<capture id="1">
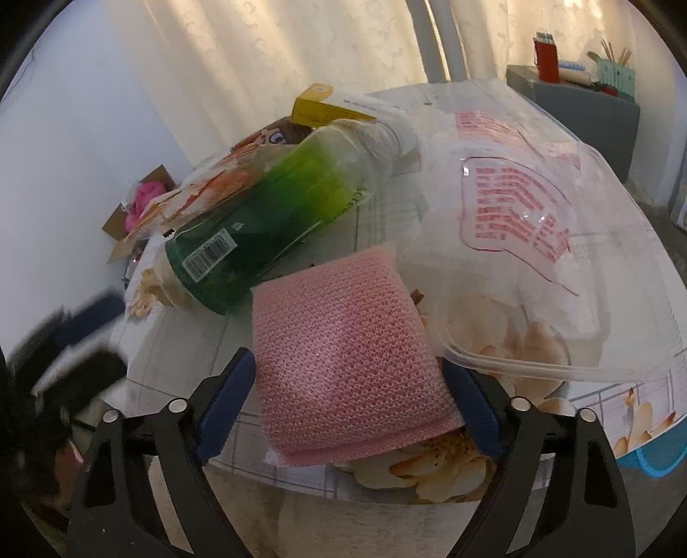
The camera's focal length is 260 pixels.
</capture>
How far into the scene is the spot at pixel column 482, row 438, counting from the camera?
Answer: 66 millimetres.
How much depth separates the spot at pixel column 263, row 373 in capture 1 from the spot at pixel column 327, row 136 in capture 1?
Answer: 47 millimetres.
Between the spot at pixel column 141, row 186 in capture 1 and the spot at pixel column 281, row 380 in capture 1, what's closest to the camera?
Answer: The spot at pixel column 281, row 380 in capture 1.
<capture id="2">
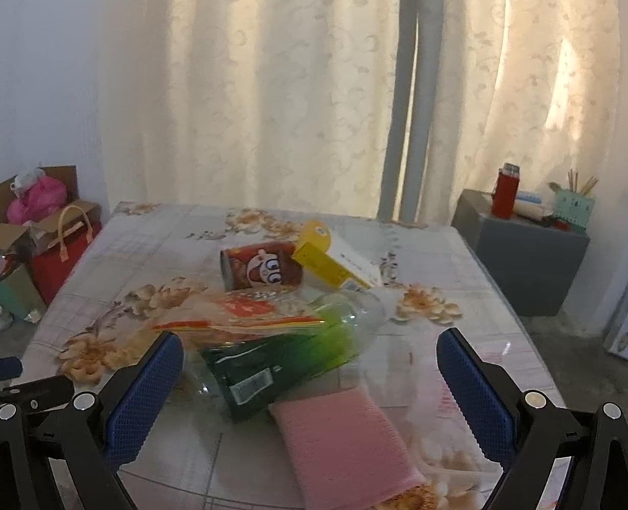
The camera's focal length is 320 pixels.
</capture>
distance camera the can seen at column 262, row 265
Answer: 337 millimetres.
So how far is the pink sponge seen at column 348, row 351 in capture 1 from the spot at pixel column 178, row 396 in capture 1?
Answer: 143 millimetres.
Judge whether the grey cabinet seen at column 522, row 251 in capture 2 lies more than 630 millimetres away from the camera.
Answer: Yes.
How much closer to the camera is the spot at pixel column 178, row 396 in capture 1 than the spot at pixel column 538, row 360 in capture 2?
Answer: 145 millimetres.
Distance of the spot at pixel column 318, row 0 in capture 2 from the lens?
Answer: 818 millimetres.
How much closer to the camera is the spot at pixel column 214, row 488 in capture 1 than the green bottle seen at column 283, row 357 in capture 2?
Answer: 122 millimetres.
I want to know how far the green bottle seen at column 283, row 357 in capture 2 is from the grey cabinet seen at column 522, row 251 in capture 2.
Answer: 1045 millimetres.
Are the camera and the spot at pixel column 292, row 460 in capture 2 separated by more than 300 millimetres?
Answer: No.
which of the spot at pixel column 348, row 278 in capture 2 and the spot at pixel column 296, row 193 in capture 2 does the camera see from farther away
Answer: The spot at pixel column 296, row 193 in capture 2.
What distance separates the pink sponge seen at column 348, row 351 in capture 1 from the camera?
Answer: 101 millimetres.
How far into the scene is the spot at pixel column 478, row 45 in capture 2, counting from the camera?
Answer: 824 millimetres.
